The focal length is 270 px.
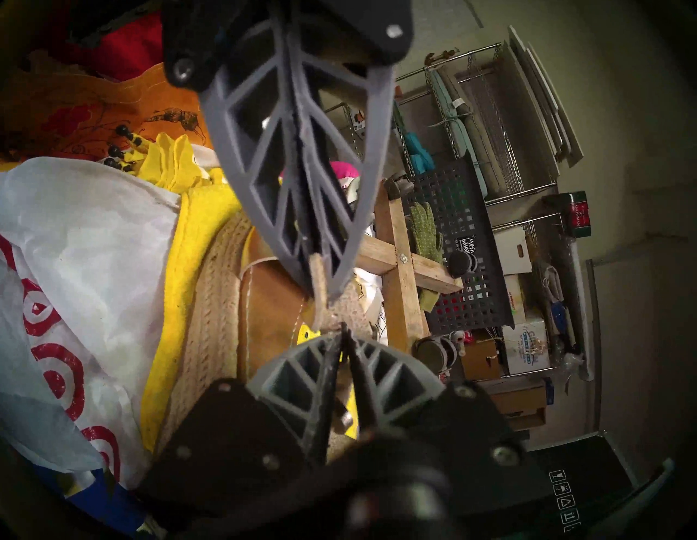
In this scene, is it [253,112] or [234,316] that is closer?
[253,112]

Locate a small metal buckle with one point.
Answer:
[345, 418]

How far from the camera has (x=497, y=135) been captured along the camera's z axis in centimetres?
193.7

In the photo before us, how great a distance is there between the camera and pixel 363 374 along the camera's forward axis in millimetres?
87

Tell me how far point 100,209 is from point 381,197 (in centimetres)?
41.2

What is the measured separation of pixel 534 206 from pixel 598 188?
1.952 feet

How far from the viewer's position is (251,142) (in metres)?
0.065

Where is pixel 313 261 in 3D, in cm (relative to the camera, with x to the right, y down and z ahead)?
(-0.8, -0.1, 7.0)

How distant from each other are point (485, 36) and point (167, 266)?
3.234 m

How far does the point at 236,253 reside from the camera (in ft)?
0.512

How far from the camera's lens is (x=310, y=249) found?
72 millimetres

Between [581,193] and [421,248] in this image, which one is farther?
[581,193]

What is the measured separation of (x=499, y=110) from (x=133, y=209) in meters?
2.571

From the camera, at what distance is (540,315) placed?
1.855 m

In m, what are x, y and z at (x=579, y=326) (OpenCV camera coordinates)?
(1.775, 0.476, 1.731)

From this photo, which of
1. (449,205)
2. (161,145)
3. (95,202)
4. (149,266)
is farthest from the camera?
(449,205)

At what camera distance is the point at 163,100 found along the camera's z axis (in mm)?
191

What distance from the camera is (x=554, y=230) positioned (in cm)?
182.4
